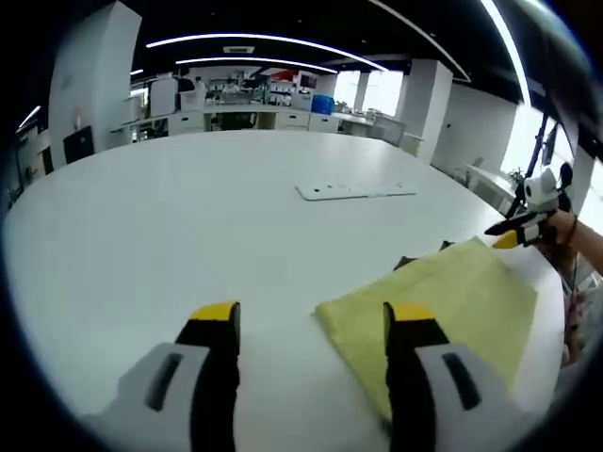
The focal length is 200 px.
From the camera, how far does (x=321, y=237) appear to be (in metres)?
0.247

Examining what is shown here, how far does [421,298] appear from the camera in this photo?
17.8 centimetres

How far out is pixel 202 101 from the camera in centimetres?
160.8

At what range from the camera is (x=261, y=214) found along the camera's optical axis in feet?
0.882

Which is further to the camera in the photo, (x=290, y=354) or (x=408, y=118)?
(x=408, y=118)

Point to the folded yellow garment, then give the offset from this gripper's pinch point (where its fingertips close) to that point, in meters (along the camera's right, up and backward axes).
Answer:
[443, 301], offset (0.154, -0.041, -0.051)

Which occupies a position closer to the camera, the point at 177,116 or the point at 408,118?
the point at 177,116

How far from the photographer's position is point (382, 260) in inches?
8.99

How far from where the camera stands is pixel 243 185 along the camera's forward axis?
1.087 feet

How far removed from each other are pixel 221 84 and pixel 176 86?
4211mm

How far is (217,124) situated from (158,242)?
2974 mm

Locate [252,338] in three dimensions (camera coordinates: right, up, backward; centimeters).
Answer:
(-4.4, -9.1, -13.1)

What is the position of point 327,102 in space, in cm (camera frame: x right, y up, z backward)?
(23.2, 157.4, -228.1)

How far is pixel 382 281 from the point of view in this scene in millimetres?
196

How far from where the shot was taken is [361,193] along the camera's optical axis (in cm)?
37.2

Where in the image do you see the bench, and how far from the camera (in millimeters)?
[188,217], 238 millimeters

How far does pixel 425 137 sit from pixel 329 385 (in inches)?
180.77

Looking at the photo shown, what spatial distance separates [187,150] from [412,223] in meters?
0.597

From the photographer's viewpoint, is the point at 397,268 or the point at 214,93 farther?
the point at 214,93
